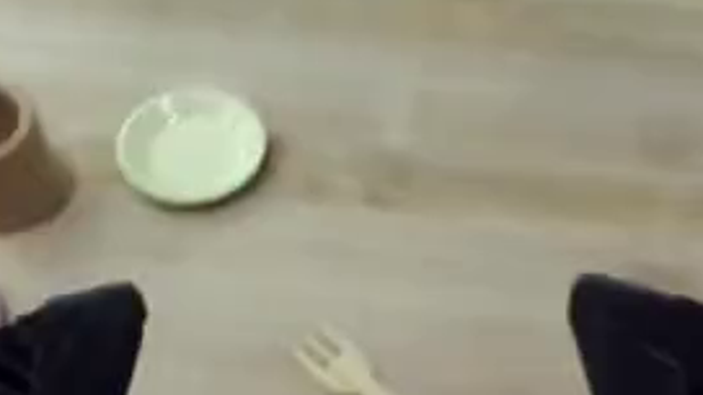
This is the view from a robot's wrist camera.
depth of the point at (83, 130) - 526 millimeters
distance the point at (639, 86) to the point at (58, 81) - 338 millimeters
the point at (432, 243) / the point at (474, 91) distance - 112 millimeters
